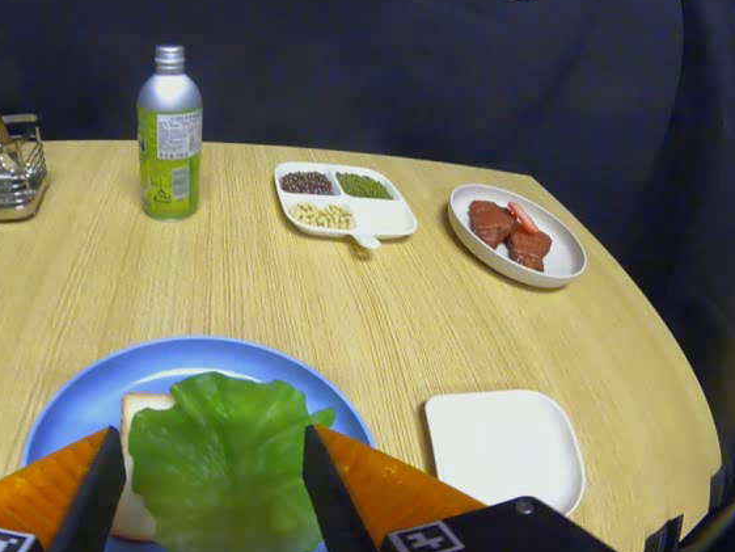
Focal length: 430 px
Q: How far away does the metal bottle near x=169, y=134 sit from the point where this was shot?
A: 0.337 metres.
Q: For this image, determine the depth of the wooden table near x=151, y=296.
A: 0.318 metres.
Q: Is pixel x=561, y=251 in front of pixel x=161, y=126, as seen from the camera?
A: No.
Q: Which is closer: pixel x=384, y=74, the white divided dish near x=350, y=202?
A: The white divided dish near x=350, y=202.
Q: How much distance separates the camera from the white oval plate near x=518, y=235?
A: 0.539 metres.
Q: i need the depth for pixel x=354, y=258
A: 0.442 metres.
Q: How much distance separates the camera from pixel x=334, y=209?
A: 0.482 metres.
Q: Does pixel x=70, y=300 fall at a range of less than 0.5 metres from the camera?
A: Yes.
